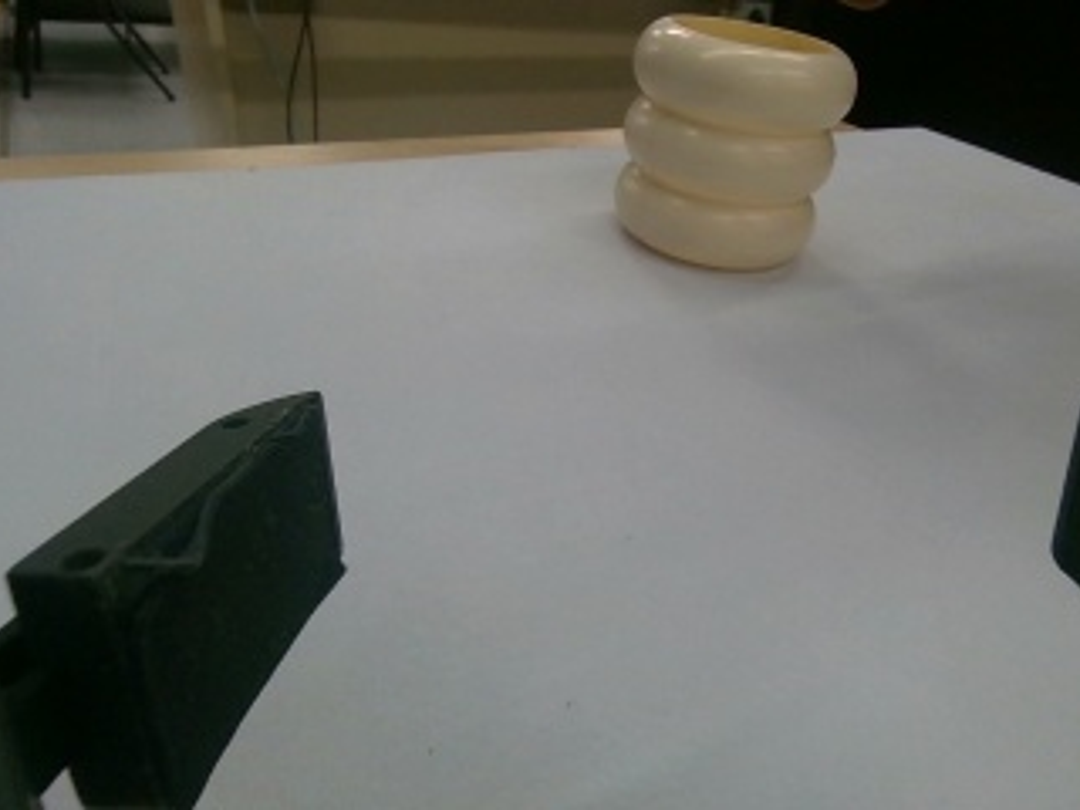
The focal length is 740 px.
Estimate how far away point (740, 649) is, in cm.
17.6
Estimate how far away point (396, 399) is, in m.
0.238
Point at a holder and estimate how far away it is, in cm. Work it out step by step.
Position in the image: (734, 143)
Edge pixels: (627, 128), (830, 162)
Apparent span = sqrt((830 - 627)^2 + (162 - 128)^2) = 206 px
Physical span ≈ 9.5 cm
Depth = focal length * physical span / apparent span = 740 * 9.5 / 206 = 34.1 cm
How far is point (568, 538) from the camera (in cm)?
19.8
